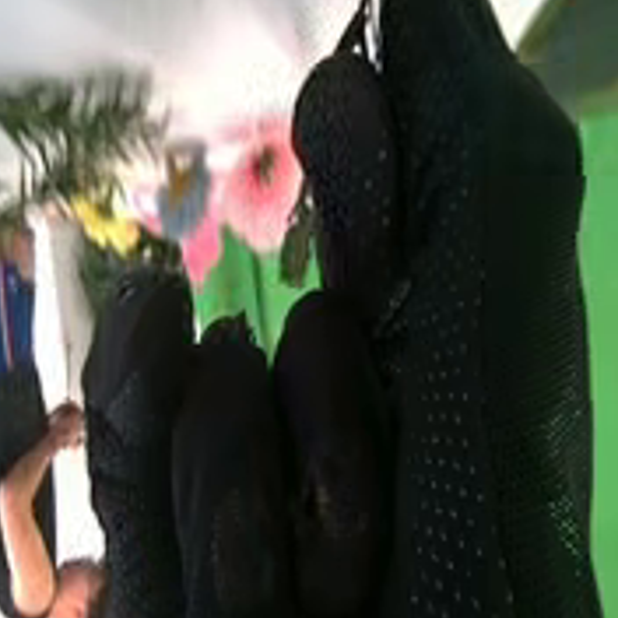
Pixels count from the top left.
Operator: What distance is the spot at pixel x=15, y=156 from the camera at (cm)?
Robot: 17.3 cm
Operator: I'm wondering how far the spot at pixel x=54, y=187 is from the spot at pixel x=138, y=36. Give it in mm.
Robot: 66 mm
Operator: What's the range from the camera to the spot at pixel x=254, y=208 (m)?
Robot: 0.222 m
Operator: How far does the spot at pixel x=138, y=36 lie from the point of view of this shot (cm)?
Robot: 12.5 cm
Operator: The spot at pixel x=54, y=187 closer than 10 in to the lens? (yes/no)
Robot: yes
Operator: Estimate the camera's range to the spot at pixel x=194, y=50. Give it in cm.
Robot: 14.1 cm
